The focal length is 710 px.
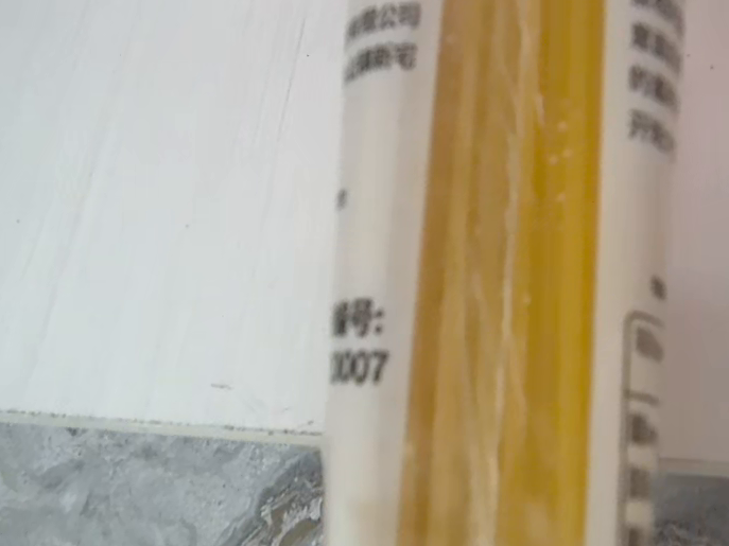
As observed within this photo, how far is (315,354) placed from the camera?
182 millimetres

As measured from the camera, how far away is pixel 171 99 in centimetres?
23.1

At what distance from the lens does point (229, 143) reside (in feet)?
0.711

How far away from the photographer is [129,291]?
21.0 centimetres

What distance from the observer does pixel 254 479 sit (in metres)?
0.247

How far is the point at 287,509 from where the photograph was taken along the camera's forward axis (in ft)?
0.785

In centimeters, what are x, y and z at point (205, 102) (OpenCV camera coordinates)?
(-4.8, -5.0, 22.6)

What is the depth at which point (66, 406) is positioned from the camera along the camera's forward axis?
204mm

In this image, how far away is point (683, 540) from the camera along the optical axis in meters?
0.194

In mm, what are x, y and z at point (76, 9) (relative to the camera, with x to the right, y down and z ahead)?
(-100, -88, 263)

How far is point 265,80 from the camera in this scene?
22.0 centimetres

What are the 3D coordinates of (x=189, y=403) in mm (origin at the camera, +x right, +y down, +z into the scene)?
(-43, 31, 190)
